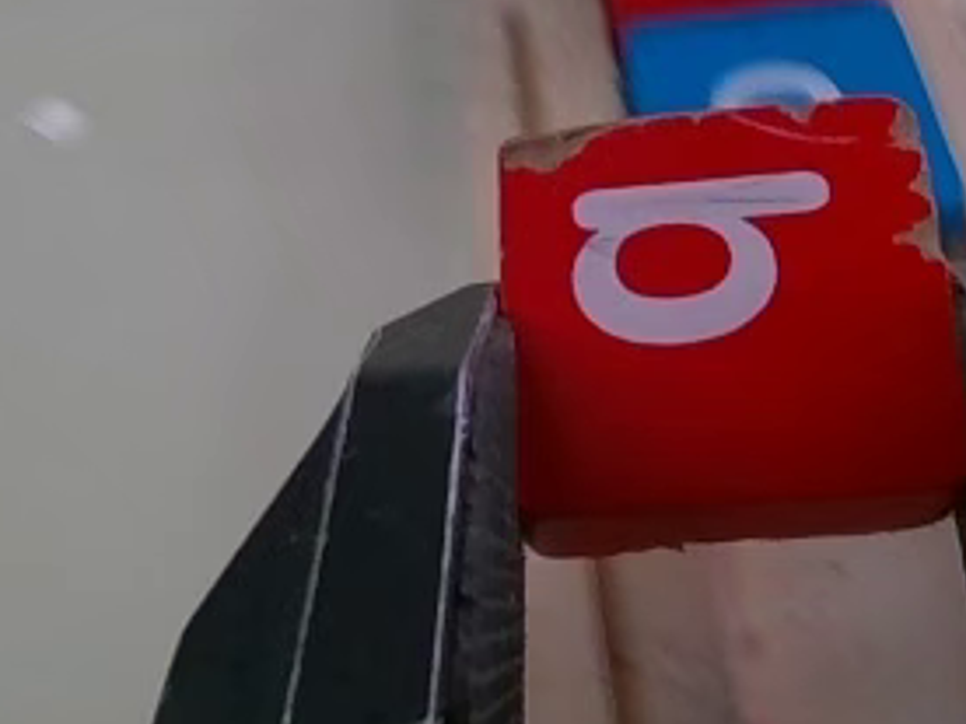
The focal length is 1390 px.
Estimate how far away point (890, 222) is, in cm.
9.6
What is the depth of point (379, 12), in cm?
17.9
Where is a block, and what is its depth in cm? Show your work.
Position in the image: (726, 278)
Opposite edges: (516, 345), (948, 307)
Size in the image = √((948 - 516)² + (345 - 307)²) = 434 px
Physical size ≈ 2.9 cm
Distance = focal length × physical size / size in the image = 1390 × 2.9 / 434 = 9.3 cm
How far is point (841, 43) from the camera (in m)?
0.156
